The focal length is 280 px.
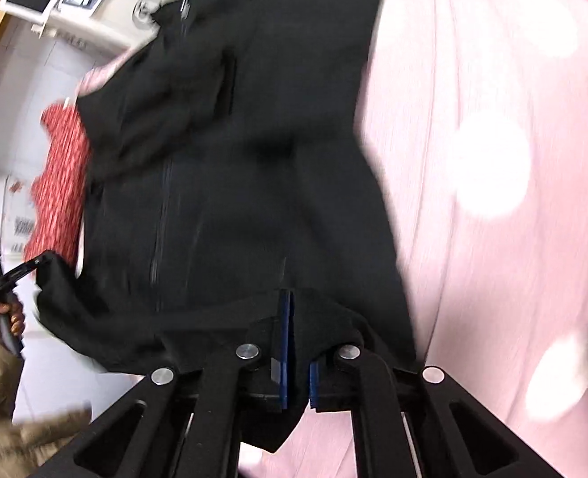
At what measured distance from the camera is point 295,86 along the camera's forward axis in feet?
0.548

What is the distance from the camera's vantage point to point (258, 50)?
0.572 feet

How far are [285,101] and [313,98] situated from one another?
0.019 m

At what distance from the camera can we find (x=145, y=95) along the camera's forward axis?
0.206m

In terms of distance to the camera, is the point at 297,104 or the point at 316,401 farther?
the point at 297,104

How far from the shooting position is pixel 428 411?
53mm

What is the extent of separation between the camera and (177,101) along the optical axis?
20.2 cm

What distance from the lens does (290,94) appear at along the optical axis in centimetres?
16.8

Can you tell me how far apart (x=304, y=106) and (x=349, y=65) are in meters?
0.046

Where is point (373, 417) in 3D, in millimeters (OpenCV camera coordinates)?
(18, 40, 49)

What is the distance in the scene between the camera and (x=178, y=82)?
198mm

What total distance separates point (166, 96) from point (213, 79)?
5.1 cm

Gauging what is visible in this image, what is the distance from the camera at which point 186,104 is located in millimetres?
199

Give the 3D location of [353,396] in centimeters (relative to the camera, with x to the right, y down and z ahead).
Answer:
(1.5, 4.1, 6.2)

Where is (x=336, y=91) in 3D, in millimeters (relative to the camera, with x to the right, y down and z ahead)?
(28, -98, 163)

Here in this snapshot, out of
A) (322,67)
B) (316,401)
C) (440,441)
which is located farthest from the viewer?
(322,67)

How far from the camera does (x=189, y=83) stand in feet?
0.644

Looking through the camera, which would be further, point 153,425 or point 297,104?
point 297,104

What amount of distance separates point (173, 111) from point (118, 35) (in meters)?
0.913

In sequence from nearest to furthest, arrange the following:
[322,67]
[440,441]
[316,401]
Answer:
1. [440,441]
2. [316,401]
3. [322,67]

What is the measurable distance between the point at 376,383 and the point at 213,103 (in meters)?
0.213

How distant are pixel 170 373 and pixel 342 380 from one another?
48mm
